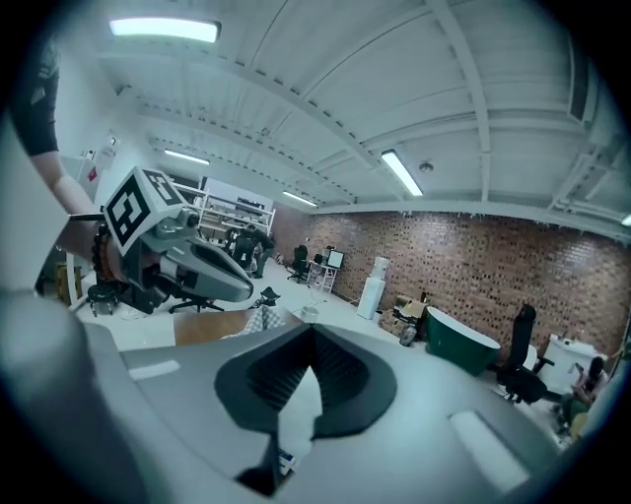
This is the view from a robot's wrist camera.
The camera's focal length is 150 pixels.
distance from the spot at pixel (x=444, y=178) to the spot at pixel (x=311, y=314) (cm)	322
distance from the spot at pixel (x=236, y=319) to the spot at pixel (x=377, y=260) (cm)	289
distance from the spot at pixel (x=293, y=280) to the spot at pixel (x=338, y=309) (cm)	182
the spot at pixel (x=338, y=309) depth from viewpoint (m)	3.02
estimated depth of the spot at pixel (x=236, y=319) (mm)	652
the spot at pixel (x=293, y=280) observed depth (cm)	439
